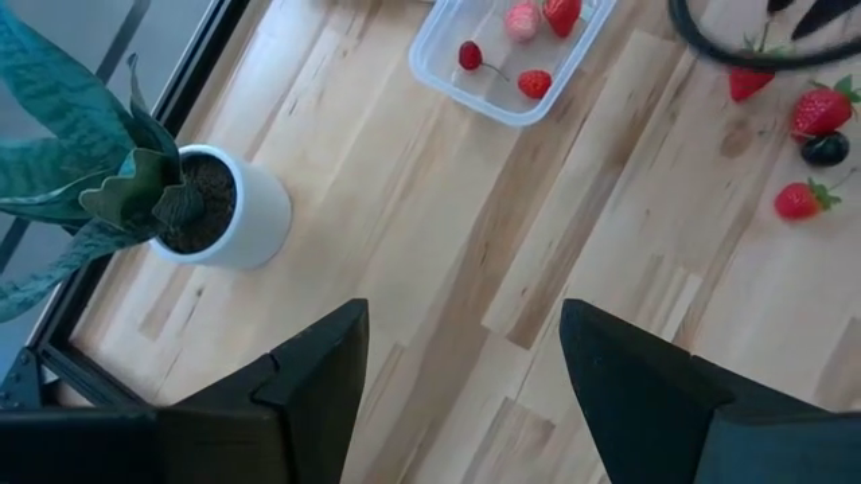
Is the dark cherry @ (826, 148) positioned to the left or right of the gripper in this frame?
right
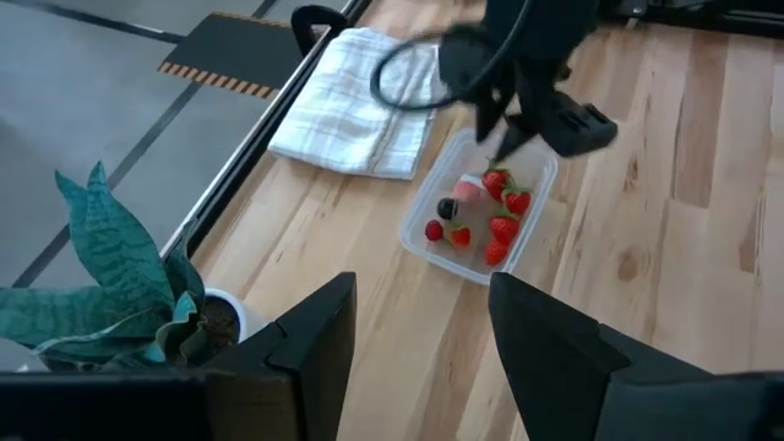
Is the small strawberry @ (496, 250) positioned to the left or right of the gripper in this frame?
right
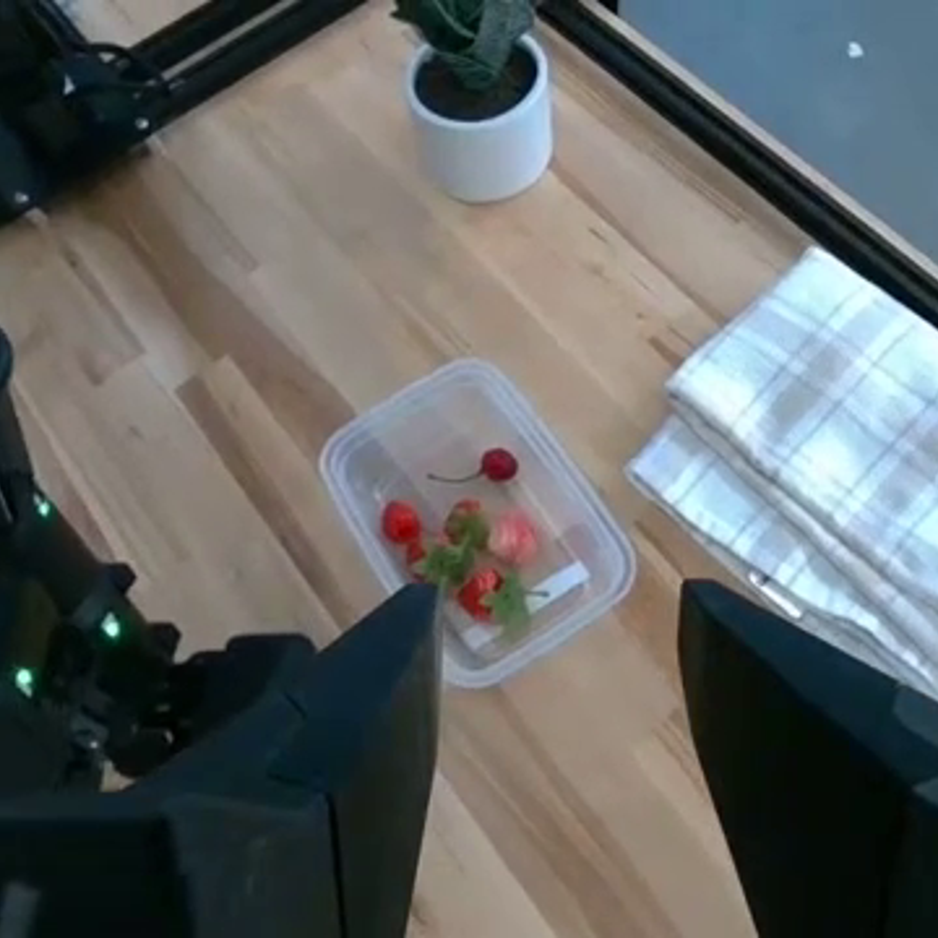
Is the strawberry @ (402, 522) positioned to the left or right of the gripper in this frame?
left
